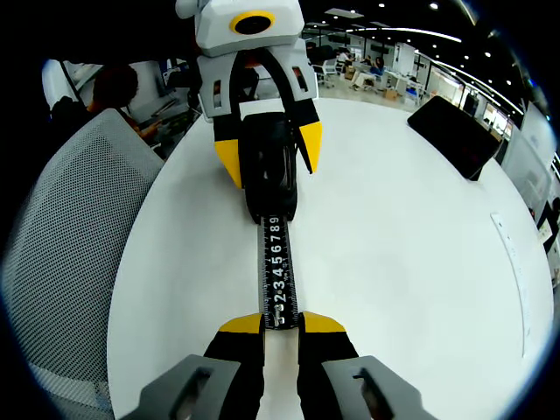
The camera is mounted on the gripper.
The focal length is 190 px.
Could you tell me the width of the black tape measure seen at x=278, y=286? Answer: About 2 cm across.
